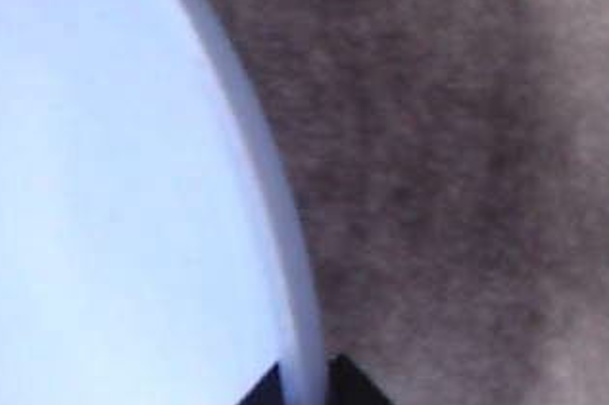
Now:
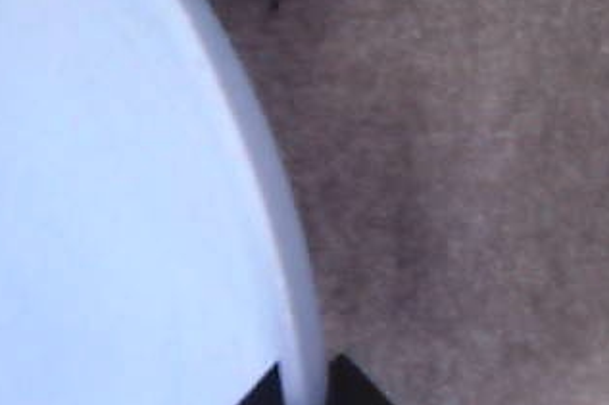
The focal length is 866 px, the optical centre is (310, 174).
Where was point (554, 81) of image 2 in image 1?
out of view
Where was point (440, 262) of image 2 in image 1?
[560, 164]
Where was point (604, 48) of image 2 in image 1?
out of view
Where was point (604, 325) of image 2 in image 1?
out of view
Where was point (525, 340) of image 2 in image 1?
out of view
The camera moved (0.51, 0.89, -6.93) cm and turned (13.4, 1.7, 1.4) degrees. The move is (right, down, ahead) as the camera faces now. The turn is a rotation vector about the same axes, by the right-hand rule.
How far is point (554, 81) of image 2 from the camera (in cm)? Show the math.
Same point in image 1: out of view, so can't triangulate
Depth by eye ≈ 19.8 cm
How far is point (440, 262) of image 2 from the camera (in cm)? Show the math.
Same point in image 1: (560, 164)
Lens distortion: small
With the camera's turn undone = (560, 164) rotated by (-13.4, -1.7, -1.4) degrees = (540, 363)
Disparity in y = 363 - 262 = 101 px
Pixels from centre = 363 - 174 = 189 px
Depth = (focal length · move down - pixels from centre · move ahead) / disparity = (866 · 0.89 - 189 · (-6.93)) / 101 = (770.74 - (-1309.77)) / 101 = 2080.51 / 101 = 20.6 cm
